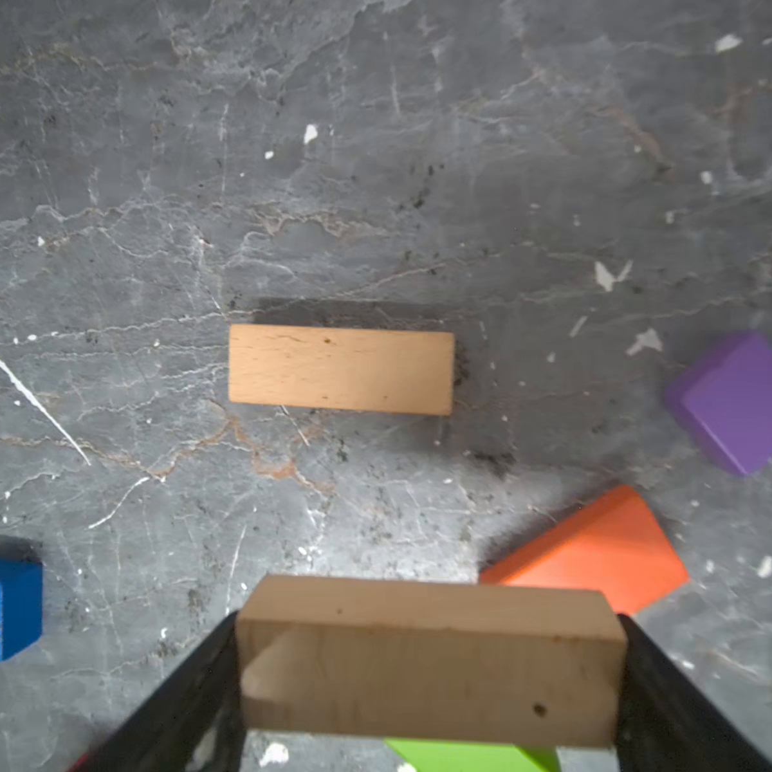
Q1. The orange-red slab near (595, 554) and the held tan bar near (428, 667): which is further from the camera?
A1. orange-red slab

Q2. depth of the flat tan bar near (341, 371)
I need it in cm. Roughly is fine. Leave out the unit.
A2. 14

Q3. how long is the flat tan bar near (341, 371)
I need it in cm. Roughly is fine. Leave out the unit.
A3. 7

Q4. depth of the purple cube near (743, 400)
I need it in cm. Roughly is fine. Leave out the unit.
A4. 13

